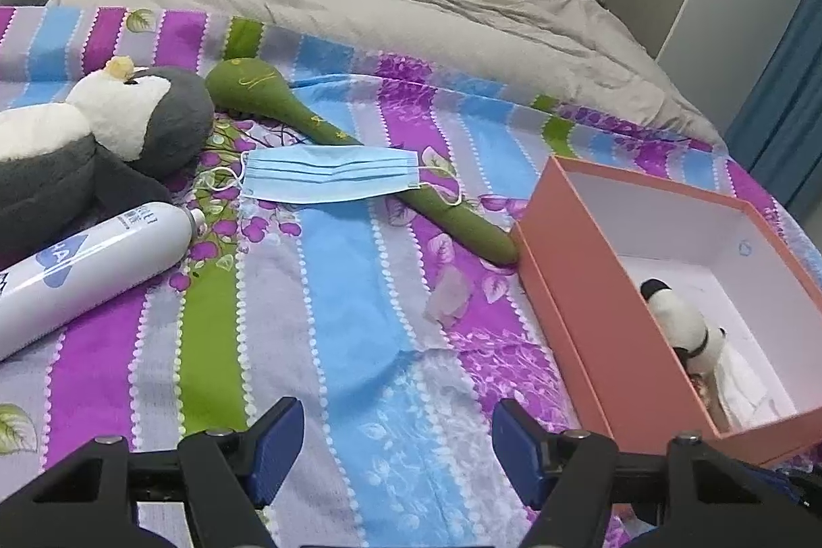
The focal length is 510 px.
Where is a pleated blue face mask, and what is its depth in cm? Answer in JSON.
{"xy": [293, 173], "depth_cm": 50.5}
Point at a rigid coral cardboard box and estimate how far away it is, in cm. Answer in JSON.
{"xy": [596, 231], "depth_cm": 39.0}
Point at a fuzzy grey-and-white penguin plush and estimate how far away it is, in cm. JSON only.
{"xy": [19, 173], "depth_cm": 31.0}
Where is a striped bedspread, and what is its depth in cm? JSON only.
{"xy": [308, 304], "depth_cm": 41.8}
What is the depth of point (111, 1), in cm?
57.4
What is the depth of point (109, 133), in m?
0.386
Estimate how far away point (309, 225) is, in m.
0.481
